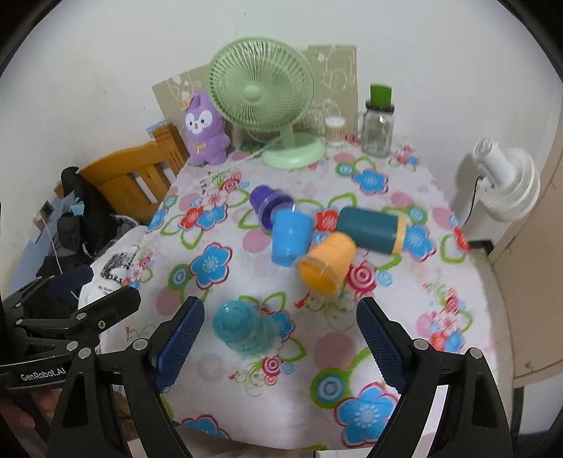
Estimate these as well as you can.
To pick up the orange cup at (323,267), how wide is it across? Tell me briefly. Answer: Close to 5.8 centimeters.
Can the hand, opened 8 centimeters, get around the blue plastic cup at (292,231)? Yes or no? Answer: Yes.
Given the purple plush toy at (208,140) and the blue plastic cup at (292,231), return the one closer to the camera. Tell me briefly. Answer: The nearer one is the blue plastic cup.
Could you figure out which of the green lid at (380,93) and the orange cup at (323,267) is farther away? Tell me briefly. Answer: The green lid, by depth.
